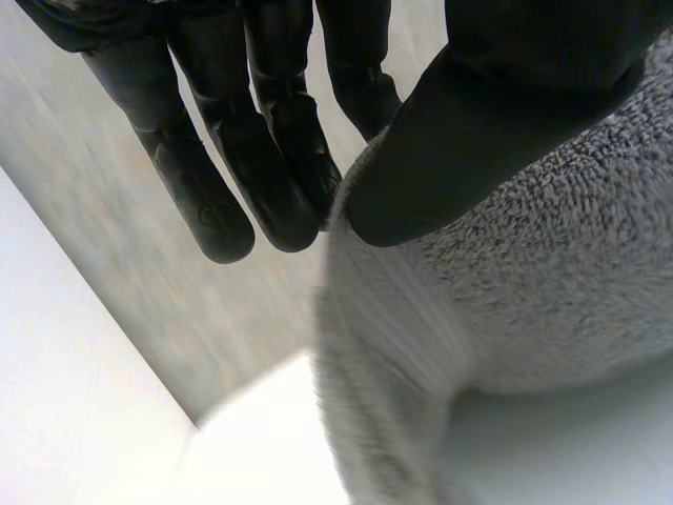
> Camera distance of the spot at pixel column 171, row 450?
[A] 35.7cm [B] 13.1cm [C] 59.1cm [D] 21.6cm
C
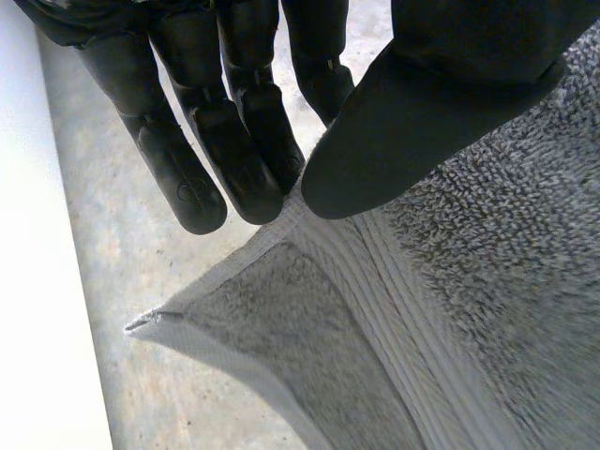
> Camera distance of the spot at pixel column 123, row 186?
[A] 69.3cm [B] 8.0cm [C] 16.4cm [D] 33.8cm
A
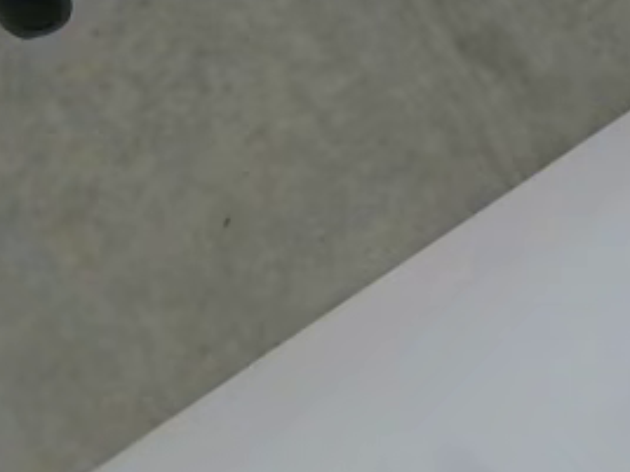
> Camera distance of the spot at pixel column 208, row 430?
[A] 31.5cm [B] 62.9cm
B
